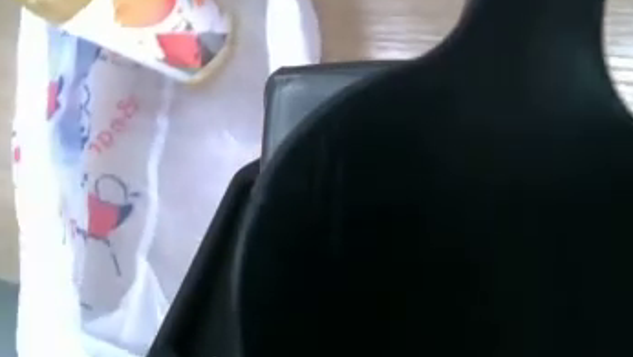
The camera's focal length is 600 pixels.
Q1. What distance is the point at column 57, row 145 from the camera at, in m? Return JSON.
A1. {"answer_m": 0.360}

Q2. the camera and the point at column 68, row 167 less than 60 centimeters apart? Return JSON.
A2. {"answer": true}

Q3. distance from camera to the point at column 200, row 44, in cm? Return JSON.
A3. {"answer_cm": 39.5}

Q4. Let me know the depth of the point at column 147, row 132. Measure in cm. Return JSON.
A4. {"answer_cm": 44.2}

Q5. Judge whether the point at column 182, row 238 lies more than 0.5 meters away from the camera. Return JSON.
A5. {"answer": false}

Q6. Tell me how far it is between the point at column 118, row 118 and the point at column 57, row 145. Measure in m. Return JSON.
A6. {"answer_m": 0.093}

